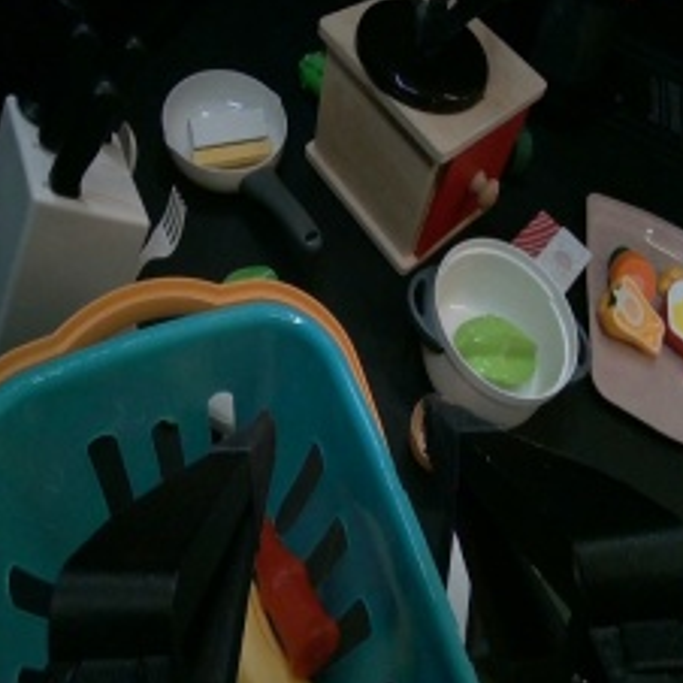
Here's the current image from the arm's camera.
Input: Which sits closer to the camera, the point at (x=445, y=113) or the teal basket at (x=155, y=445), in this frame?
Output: The nearer one is the teal basket at (x=155, y=445).
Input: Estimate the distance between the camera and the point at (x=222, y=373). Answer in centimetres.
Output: Approximately 24.8 cm.
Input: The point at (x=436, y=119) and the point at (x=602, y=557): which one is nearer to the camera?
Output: The point at (x=602, y=557) is closer to the camera.
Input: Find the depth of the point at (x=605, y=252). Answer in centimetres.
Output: About 47.2 cm from the camera.
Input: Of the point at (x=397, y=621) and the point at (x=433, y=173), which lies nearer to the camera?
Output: That's the point at (x=397, y=621).
